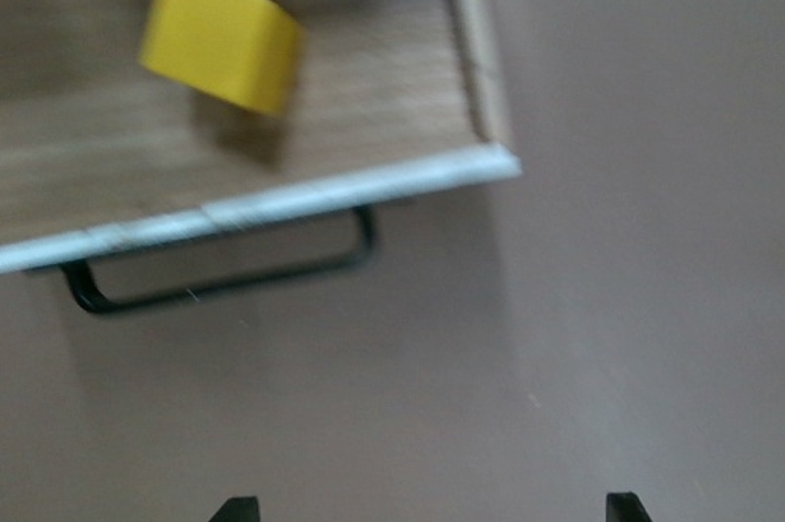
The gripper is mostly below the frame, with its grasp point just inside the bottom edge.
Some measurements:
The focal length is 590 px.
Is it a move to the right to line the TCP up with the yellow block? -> No.
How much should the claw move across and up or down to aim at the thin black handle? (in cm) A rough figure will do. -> Left: 28 centimeters, up: 3 centimeters.
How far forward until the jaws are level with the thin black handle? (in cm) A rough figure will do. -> Around 29 centimeters.
